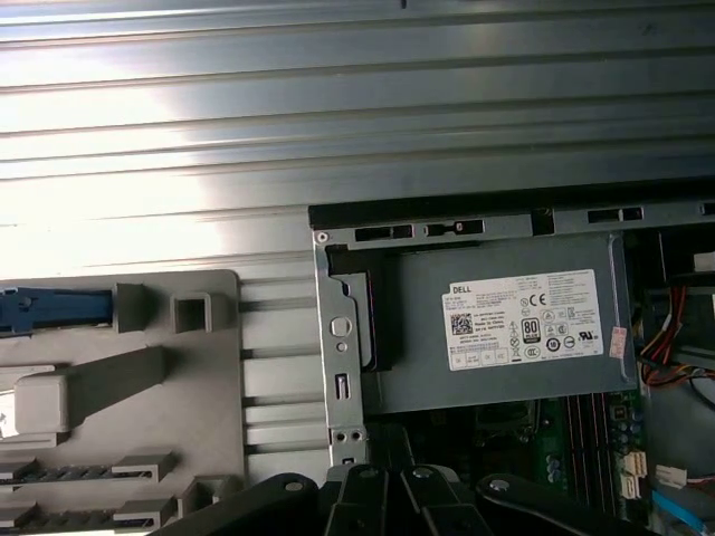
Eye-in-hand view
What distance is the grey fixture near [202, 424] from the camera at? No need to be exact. 36 centimetres
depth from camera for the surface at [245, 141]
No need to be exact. 38 centimetres
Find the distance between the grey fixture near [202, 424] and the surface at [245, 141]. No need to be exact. 24 centimetres
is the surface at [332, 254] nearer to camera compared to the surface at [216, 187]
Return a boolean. True
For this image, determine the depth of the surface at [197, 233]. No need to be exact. 37 centimetres
